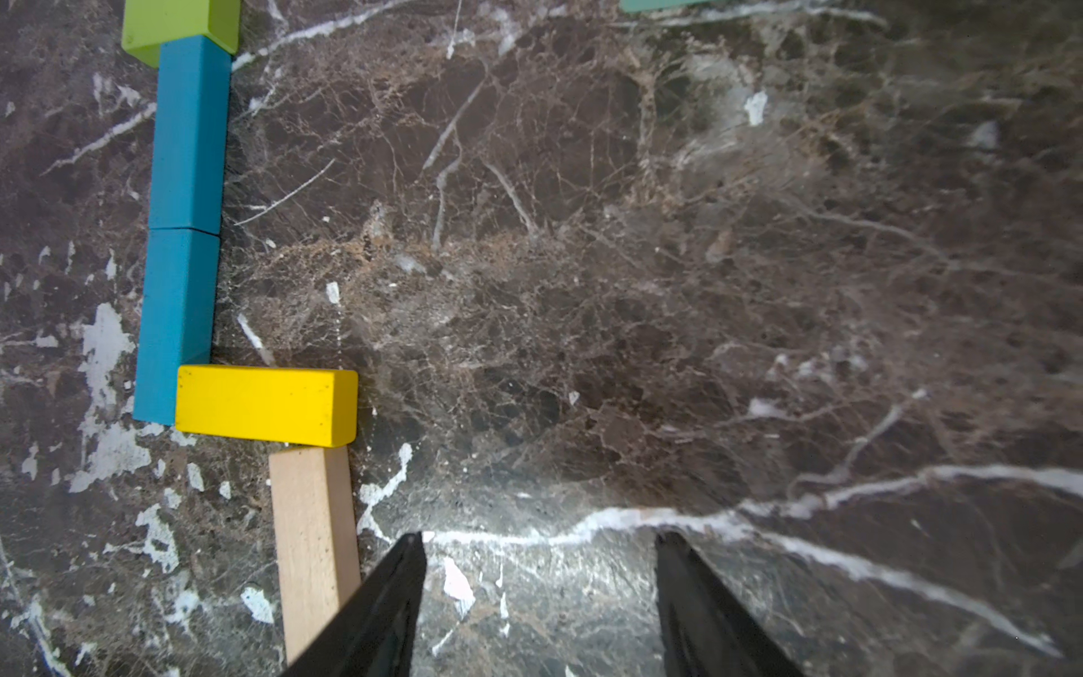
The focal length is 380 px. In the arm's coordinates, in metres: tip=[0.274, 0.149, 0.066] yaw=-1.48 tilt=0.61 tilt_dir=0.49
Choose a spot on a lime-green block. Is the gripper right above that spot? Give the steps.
Lime-green block: at (155, 31)
Where the gripper would land: (576, 492)
Gap right in the image ≈ -0.213 m
Gap up in the image ≈ 0.202 m
Image right, in the arm's axes = (cos(yaw), sin(yaw)) = (cos(-1.48), sin(-1.48)) = (0.091, -0.996)
Image up, in the arm's axes = (-sin(yaw), cos(yaw)) = (0.996, 0.091)
Move = gap right · image right + gap up · image up = -0.213 · (0.091, -0.996) + 0.202 · (0.996, 0.091) = (0.182, 0.231) m
Target = tip + move = (0.274, 0.149) + (0.182, 0.231) = (0.456, 0.380) m
Distance to move = √(0.182² + 0.231²) = 0.294 m
Lined up (within 0.02 m)? 0.294 ≥ 0.02, so no
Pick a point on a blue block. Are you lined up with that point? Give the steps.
Blue block: at (182, 252)
Where the gripper would land: (576, 492)
Gap right in the image ≈ -0.189 m
Gap up in the image ≈ 0.096 m
Image right, in the arm's axes = (cos(yaw), sin(yaw)) = (cos(-1.48), sin(-1.48)) = (0.091, -0.996)
Image up, in the arm's axes = (-sin(yaw), cos(yaw)) = (0.996, 0.091)
Move = gap right · image right + gap up · image up = -0.189 · (0.091, -0.996) + 0.096 · (0.996, 0.091) = (0.078, 0.197) m
Target = tip + move = (0.274, 0.149) + (0.078, 0.197) = (0.352, 0.346) m
Distance to move = √(0.078² + 0.197²) = 0.212 m
Lined up (within 0.02 m)? 0.212 ≥ 0.02, so no
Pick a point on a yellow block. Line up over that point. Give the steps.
Yellow block: at (250, 403)
Where the gripper would land: (576, 492)
Gap right in the image ≈ -0.145 m
Gap up in the image ≈ 0.029 m
Image right, in the arm's axes = (cos(yaw), sin(yaw)) = (cos(-1.48), sin(-1.48)) = (0.091, -0.996)
Image up, in the arm's axes = (-sin(yaw), cos(yaw)) = (0.996, 0.091)
Move = gap right · image right + gap up · image up = -0.145 · (0.091, -0.996) + 0.029 · (0.996, 0.091) = (0.016, 0.147) m
Target = tip + move = (0.274, 0.149) + (0.016, 0.147) = (0.290, 0.296) m
Distance to move = √(0.016² + 0.147²) = 0.148 m
Lined up to begin with (within 0.02 m)? 0.148 ≥ 0.02, so no
